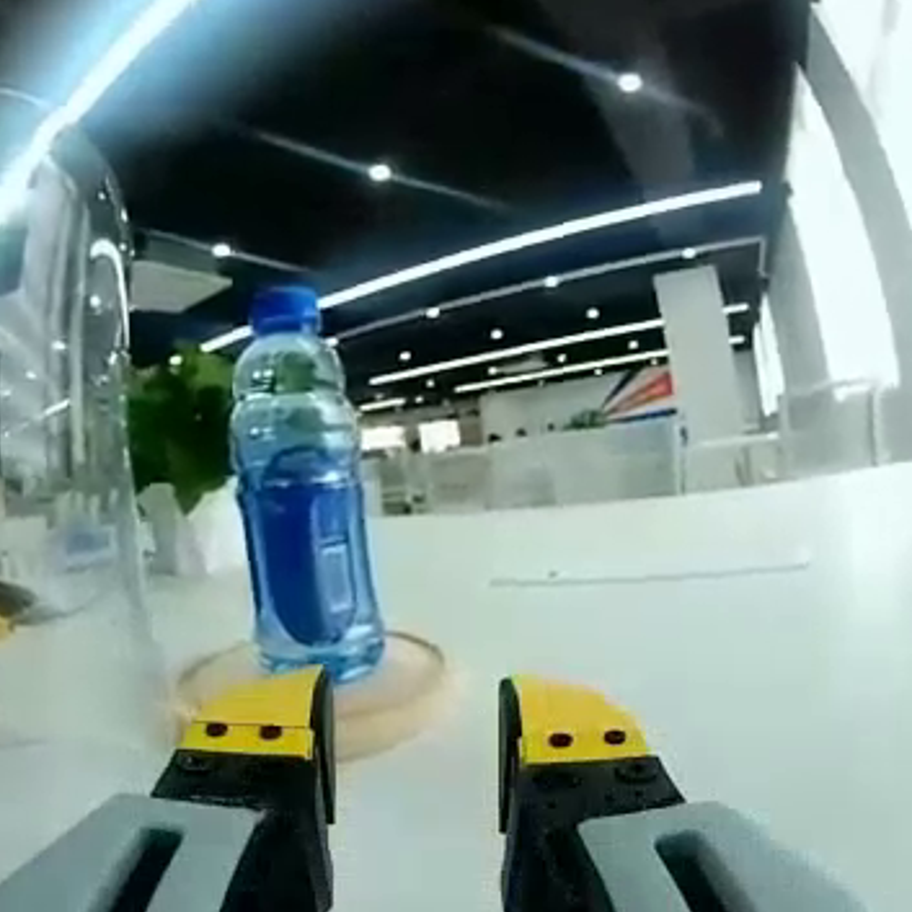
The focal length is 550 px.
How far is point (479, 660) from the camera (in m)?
0.308
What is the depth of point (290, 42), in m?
2.189
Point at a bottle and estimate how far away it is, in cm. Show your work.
Location: (290, 409)
Endpoints: (239, 492), (360, 477)
Apparent size = sqrt((360 - 239)**2 + (492 - 477)**2) = 122 px
True size ~ 6.1 cm
Depth = focal length * true size / apparent size = 550 * 6.1 / 122 = 27.5 cm
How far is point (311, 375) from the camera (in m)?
0.267
